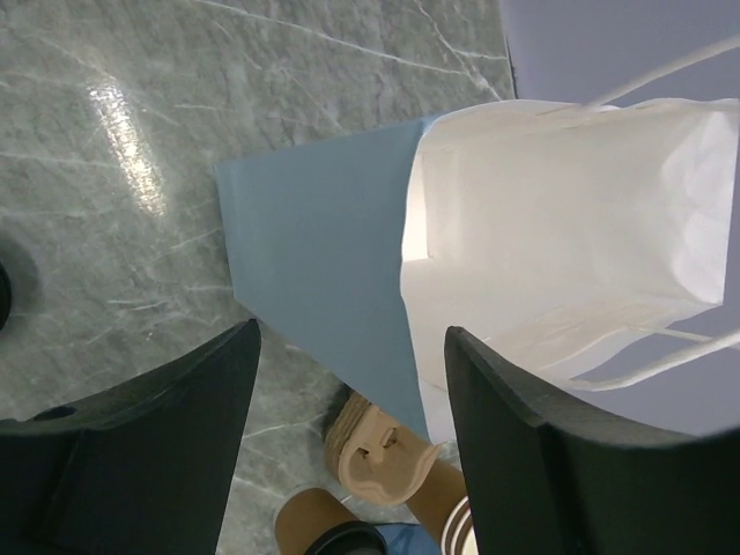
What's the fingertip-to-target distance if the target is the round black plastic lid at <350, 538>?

29.5 cm

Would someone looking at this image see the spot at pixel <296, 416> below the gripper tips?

yes

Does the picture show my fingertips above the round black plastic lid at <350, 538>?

yes

